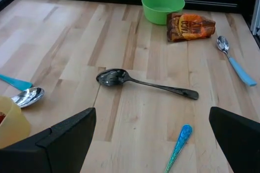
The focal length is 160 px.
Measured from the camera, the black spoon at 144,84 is 31.5 cm away.
